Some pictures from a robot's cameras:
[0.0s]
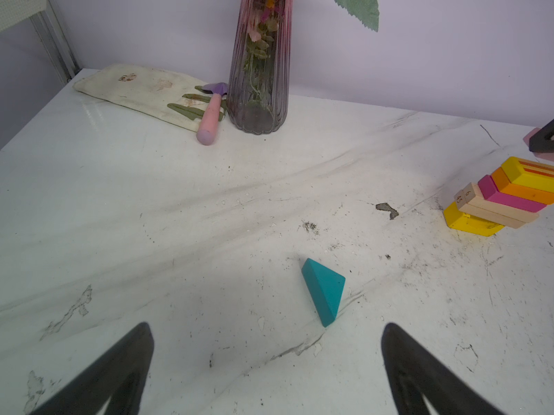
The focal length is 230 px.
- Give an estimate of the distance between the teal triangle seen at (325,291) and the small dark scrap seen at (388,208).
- ~176 millimetres
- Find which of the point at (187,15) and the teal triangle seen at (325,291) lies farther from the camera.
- The point at (187,15)
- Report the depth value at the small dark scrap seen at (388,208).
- ~336 millimetres
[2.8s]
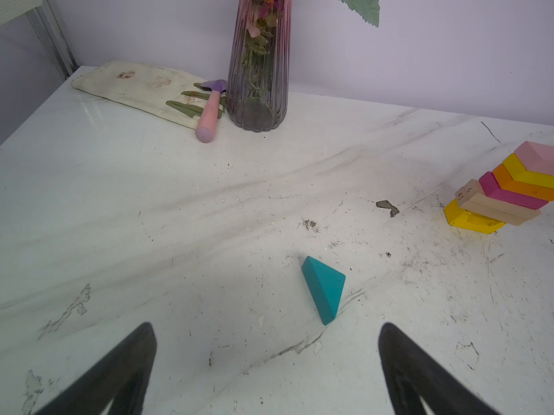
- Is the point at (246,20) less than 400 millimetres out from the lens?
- Yes
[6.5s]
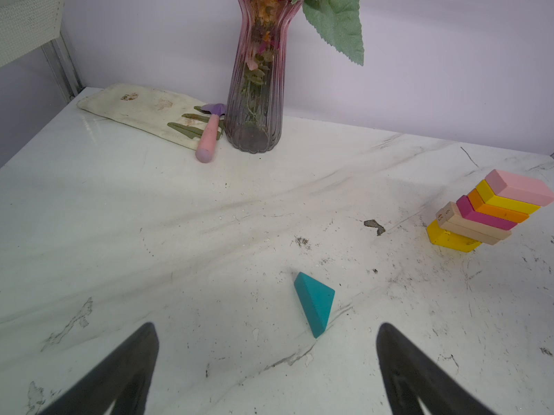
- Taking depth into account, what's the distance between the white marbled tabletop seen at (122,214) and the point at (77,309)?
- ~110 millimetres
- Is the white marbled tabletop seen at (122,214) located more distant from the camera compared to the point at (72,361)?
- Yes
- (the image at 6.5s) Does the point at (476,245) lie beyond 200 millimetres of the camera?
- Yes
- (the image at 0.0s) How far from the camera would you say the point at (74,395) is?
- ~60 millimetres
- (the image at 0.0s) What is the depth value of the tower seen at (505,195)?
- ~278 millimetres
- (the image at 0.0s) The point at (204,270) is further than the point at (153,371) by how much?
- ~55 millimetres
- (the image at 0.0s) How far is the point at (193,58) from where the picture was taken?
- ~453 millimetres
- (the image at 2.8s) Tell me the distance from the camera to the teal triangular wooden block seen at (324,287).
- ~220 millimetres
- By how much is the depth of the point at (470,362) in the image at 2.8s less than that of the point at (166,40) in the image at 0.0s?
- 199 millimetres
